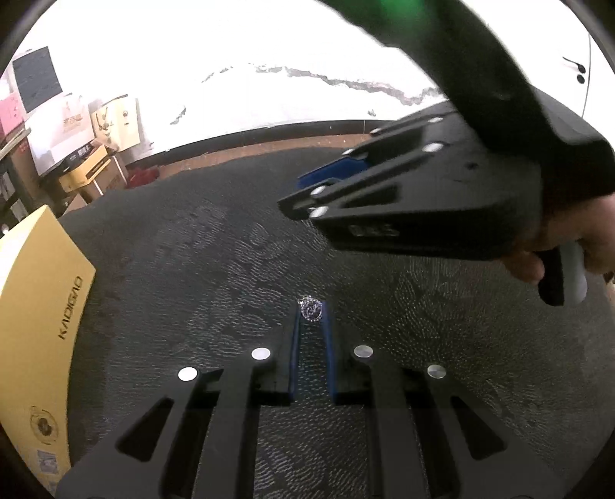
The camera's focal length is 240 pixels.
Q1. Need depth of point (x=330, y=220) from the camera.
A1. 8.8 centimeters

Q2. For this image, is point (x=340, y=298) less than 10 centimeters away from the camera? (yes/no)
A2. No

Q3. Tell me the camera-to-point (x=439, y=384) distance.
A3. 5.8 centimeters

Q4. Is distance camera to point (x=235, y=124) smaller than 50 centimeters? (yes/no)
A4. No

